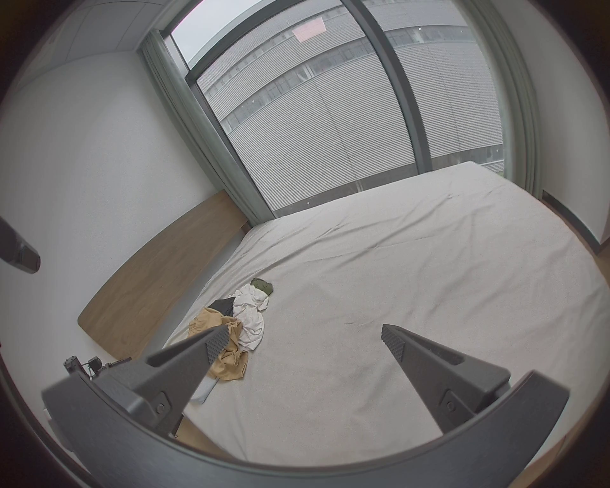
closer to camera (the spot at 230,303 vs the spot at 274,128) = the spot at 230,303
line length the spot at 410,170 to the spot at 274,128 = 113.9 centimeters
the spot at 325,101 depth value = 95.3 centimeters
